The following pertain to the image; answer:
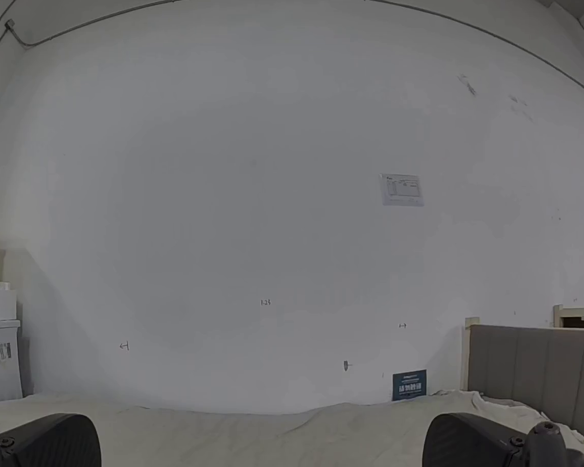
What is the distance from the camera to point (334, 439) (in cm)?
74.3

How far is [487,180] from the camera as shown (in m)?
1.44

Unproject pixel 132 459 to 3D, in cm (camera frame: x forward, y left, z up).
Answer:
(52.9, 41.9, -59.7)

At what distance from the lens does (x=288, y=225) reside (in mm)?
1272

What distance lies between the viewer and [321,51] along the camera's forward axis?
156.8 centimetres

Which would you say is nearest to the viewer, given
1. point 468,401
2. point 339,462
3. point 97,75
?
point 339,462

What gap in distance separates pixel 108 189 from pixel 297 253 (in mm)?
989

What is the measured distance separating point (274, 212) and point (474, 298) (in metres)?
1.08

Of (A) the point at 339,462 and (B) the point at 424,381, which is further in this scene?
(B) the point at 424,381

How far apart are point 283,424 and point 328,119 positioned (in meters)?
1.39

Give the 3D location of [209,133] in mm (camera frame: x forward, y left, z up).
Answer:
(1361, 396, 510)

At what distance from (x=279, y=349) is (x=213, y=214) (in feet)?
2.15

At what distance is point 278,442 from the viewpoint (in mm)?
733

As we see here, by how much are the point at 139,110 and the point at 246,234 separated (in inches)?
37.38

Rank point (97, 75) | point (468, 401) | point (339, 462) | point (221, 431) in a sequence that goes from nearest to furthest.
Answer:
point (339, 462) → point (221, 431) → point (468, 401) → point (97, 75)

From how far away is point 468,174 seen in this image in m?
1.43

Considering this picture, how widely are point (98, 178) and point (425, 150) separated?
5.619ft

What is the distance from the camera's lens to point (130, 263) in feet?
3.83

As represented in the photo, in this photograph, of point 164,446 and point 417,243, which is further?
point 417,243

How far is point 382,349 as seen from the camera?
116.8 centimetres

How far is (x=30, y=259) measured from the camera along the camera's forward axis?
111.9cm

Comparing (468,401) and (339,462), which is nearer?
(339,462)

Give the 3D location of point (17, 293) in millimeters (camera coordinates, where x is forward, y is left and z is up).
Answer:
(1064, 1479, -269)
